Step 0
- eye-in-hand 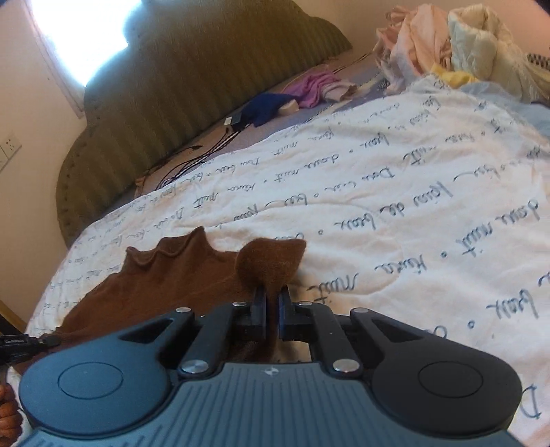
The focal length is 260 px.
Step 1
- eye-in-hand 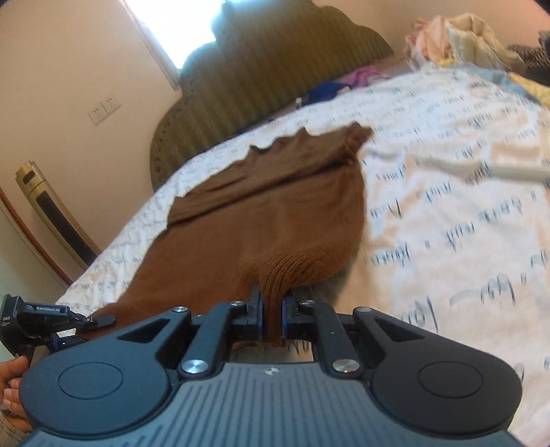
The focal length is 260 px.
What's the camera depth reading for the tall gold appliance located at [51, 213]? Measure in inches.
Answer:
32.8 inches, roughly.
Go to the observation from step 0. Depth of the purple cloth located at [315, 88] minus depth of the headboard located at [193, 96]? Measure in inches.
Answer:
-10.6 inches.
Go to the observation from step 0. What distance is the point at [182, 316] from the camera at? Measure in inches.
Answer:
Maybe 3.2 inches.
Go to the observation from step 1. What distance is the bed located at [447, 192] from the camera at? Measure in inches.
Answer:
About 8.9 inches.
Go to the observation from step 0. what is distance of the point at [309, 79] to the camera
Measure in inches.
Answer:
The depth is 30.3 inches.
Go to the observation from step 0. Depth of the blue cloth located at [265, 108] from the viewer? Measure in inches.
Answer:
That's 31.9 inches.
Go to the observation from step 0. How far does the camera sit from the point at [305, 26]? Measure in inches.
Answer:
49.6 inches from the camera.
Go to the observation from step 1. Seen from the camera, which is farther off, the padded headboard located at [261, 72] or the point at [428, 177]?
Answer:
Looks like the padded headboard located at [261, 72].
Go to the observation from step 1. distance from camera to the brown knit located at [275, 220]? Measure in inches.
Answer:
12.8 inches.
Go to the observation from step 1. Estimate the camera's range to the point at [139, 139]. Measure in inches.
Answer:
It's 44.9 inches away.
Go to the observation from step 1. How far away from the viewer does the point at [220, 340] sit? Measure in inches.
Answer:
It's about 2.7 inches away.
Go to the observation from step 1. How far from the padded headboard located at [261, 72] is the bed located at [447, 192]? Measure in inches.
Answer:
55.0 inches or so.
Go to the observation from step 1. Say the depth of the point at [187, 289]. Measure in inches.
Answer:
About 11.7 inches.
